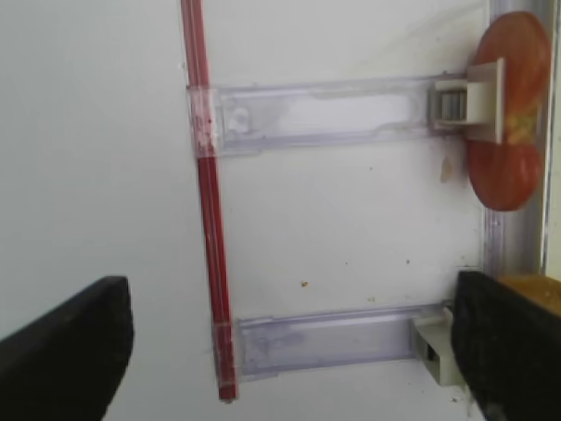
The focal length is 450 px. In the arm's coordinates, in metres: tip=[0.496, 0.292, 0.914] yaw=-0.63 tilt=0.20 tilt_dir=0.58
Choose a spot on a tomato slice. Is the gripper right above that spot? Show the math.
Tomato slice: at (506, 171)
Going straight down, the gripper lands at: (272, 202)
Offset right in the picture: about 0.110 m
Offset up in the picture: about 0.023 m
Picture right, in the arm's axes = (cos(yaw), sin(yaw)) = (cos(-0.63), sin(-0.63)) = (0.808, -0.589)
Picture up, in the arm's axes = (-sin(yaw), cos(yaw)) = (0.589, 0.808)
Move = offset right * picture right + offset up * picture up = 0.110 * (0.808, -0.589) + 0.023 * (0.589, 0.808) = (0.102, -0.046) m
Target = tip + move = (0.496, 0.292) + (0.102, -0.046) = (0.598, 0.246) m
Length of the move = sqrt(0.102^2 + (-0.046)^2) = 0.112 m
Lined up (within 0.02 m)? 0.112 >= 0.02, so no
